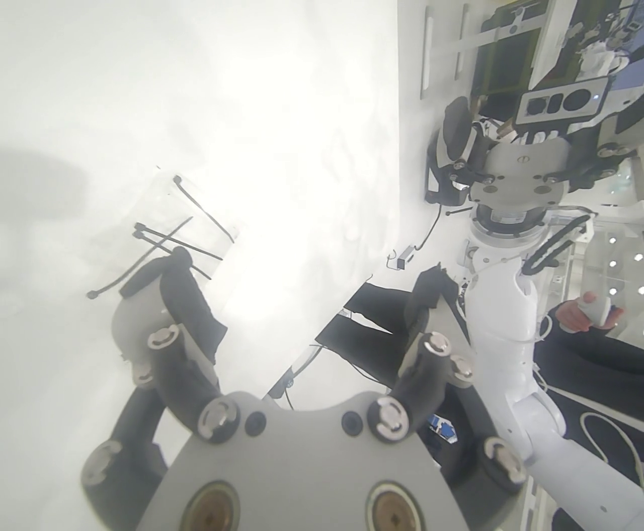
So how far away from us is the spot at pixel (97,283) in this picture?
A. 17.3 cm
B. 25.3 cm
A
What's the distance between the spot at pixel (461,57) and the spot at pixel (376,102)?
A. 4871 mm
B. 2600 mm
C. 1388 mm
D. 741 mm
B
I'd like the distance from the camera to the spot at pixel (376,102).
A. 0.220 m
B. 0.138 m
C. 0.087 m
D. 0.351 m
D
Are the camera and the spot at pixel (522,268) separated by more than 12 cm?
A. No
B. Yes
B
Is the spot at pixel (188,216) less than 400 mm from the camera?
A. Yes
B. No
A
